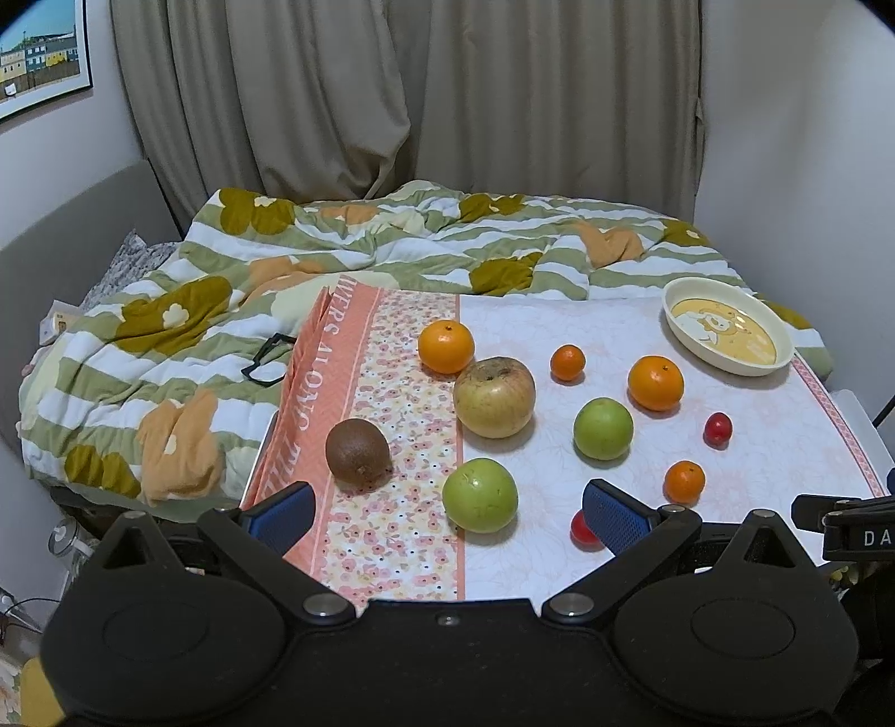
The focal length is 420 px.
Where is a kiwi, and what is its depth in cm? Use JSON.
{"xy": [358, 458], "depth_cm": 32.6}
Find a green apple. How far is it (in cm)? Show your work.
Position in the image: (480, 495)
Endpoints: (455, 471), (508, 523)
Apparent size = √((508 - 455)² + (523 - 471)²) = 74 px
Actual size ≈ 5.4 cm
Depth = focal length × actual size / apparent size = 420 × 5.4 / 74 = 30.6 cm
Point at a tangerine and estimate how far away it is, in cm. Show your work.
Position in the image: (446, 344)
Endpoints: (418, 347), (474, 347)
Apparent size = 474 - 418 = 56 px
Actual size ≈ 5.7 cm
Depth = focal length × actual size / apparent size = 420 × 5.7 / 56 = 42.8 cm
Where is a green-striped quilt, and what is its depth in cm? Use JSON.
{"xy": [141, 410], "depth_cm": 69.1}
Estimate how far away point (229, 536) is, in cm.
8.1
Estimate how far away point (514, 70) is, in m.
1.148
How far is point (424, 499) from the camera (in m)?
0.335
